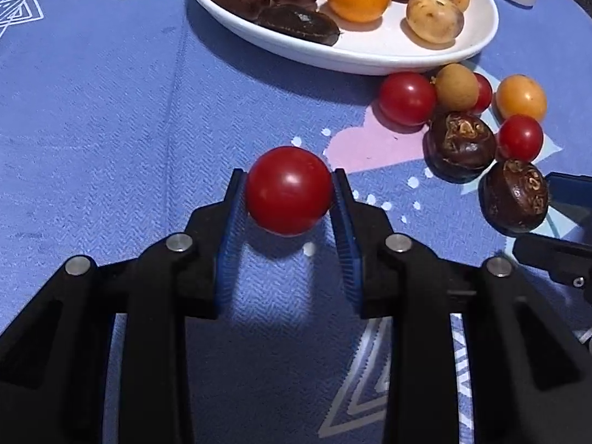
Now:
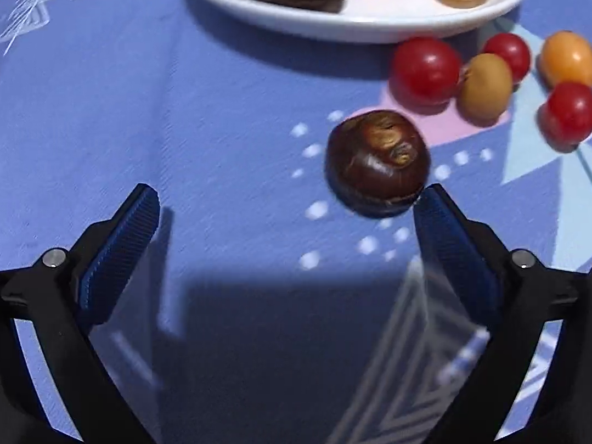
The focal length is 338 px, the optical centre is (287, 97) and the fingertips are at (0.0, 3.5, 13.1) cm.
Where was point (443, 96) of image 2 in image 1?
[419, 120]
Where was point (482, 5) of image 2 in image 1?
[451, 48]
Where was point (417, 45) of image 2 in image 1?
[401, 78]
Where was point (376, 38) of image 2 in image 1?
[365, 70]
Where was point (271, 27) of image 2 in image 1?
[275, 51]
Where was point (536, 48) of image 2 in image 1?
[494, 87]
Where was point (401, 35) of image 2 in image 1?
[388, 69]
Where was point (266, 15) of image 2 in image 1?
[271, 41]
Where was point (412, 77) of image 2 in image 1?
[395, 103]
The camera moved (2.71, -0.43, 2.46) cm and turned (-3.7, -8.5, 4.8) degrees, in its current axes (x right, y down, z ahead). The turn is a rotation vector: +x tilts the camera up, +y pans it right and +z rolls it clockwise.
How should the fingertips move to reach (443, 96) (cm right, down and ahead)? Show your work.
Match in image 1: (419, 120)
Lens distortion: too large to triangulate
Depth by eye ≈ 13.6 cm
Right of the camera ≈ 6.8 cm
Down from the camera ≈ 0.0 cm
From the fingertips = (right, down, depth) − fingertips = (6.8, 0.0, 13.6) − (0.0, 3.5, 13.1) = (6.8, -3.5, 0.5) cm
Would closing now pinch that exact spot? no
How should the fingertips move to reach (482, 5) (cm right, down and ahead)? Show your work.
Match in image 1: (451, 48)
Lens distortion: too large to triangulate
Depth by eye ≈ 17.6 cm
Right of the camera ≈ 11.9 cm
Down from the camera ≈ -5.6 cm
From the fingertips = (right, down, depth) − fingertips = (11.9, -5.6, 17.6) − (0.0, 3.5, 13.1) = (11.9, -9.1, 4.5) cm
Would closing now pinch that exact spot? no
